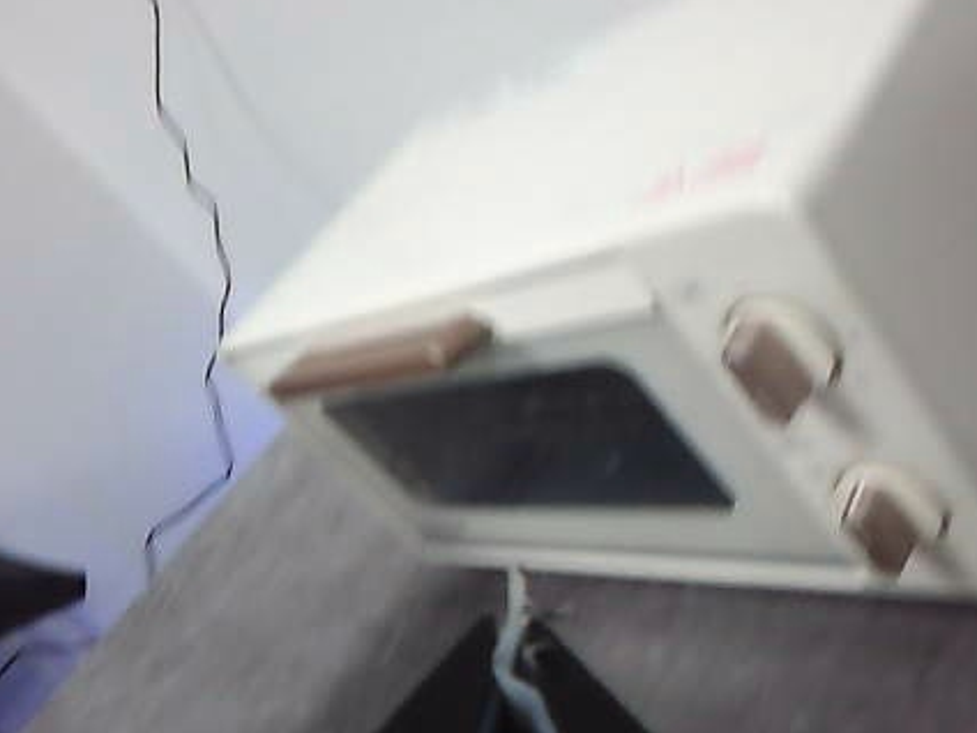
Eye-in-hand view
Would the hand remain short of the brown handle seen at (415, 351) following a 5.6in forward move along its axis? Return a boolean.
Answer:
true
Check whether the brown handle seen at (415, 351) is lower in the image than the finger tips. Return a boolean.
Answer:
false
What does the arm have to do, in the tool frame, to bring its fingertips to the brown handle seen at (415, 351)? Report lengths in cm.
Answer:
3.4cm to the left, then 3.2cm down, then 23.9cm forward
